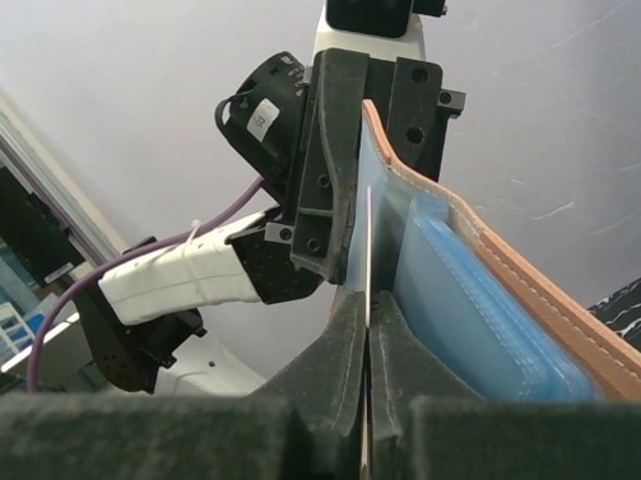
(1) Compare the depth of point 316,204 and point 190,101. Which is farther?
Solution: Point 190,101
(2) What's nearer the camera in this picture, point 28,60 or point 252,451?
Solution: Point 252,451
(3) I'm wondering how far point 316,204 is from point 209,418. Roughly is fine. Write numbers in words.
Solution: Two hundred twenty-five millimetres
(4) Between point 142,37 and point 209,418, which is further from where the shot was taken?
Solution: Point 142,37
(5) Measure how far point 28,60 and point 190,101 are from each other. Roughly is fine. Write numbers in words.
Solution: Two hundred forty-five millimetres
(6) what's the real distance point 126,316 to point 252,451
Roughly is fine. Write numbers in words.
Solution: Five hundred seven millimetres
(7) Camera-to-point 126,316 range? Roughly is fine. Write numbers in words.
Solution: Five hundred nine millimetres
